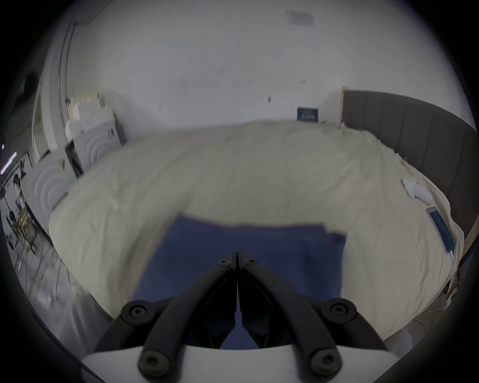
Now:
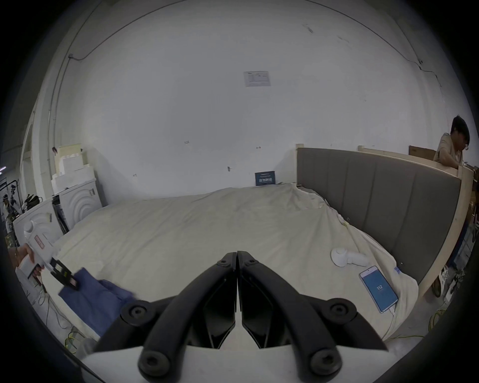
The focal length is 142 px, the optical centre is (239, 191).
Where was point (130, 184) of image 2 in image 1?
[154, 119]
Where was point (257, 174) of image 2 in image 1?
[299, 109]
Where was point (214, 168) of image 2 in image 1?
[252, 98]
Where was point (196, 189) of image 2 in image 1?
[230, 120]
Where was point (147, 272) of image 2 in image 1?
[179, 186]
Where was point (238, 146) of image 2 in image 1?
[281, 77]
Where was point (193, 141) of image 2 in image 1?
[230, 69]
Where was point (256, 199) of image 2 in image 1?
[304, 128]
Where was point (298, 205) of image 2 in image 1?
[352, 139]
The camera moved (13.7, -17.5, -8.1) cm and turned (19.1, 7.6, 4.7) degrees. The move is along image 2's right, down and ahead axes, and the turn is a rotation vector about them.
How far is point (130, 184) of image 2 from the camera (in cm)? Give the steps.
Same point in image 1: (154, 119)
Lens distortion: too large to triangulate
Estimated depth ≈ 121.8 cm
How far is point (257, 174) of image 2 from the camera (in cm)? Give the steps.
Same point in image 1: (299, 109)
Lens distortion: too large to triangulate
Estimated depth ≈ 123.3 cm
